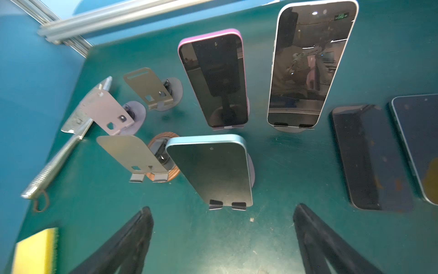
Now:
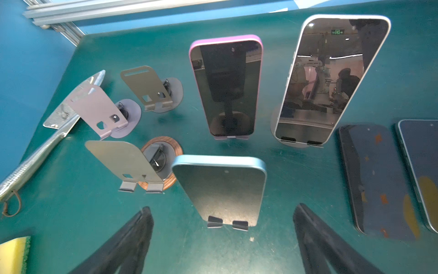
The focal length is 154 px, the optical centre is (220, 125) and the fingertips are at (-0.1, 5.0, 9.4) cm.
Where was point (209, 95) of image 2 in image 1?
[207, 91]
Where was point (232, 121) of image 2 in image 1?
[230, 113]
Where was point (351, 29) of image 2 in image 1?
[323, 14]
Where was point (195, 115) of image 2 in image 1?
[195, 111]
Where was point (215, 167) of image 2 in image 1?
[201, 145]
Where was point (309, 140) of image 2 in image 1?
[301, 124]
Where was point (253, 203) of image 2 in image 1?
[243, 180]
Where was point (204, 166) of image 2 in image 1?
[192, 145]
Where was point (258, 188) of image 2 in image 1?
[242, 163]
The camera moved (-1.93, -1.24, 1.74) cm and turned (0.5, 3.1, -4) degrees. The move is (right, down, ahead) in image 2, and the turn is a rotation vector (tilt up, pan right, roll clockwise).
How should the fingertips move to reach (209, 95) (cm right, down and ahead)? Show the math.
Match in image 1: (207, 91)
Lens distortion: small
Corrected for the turn = (207, 91) rotated by (-0.5, -3.1, 4) degrees = (201, 91)
Parallax in x = 201 − 209 = -8 px, too small to triangulate
Depth ≈ 18.6 cm
Right of the camera ≈ -1.4 cm
Down from the camera ≈ -3.4 cm
From the fingertips = (right, down, depth) − fingertips = (-1.4, -3.4, 18.6) − (-0.1, 5.0, 9.4) = (-1.3, -8.4, 9.2) cm
Is that point where the fingertips would close? no
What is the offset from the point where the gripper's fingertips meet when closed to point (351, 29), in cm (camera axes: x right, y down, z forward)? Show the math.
Match in image 1: (323, 14)
Lens distortion: small
Corrected for the turn = (323, 14) rotated by (-0.5, -3.1, 4) degrees = (318, 27)
Parallax in x = 318 − 351 = -33 px
Pixels from centre = 318 − 220 = 98 px
Depth = (focal length × move right − pixels from centre × move ahead) / parallax = (154 × (-1.93) − 98 × 1.74) / (-33) = (-297.22 − 170.52) / (-33) = -467.74 / (-33) = 14.2 cm
Right of the camera ≈ 12.2 cm
Down from the camera ≈ -8.3 cm
From the fingertips = (right, down, depth) − fingertips = (12.2, -8.3, 14.2) − (-0.1, 5.0, 9.4) = (12.3, -13.3, 4.8) cm
Is that point where the fingertips would close? no
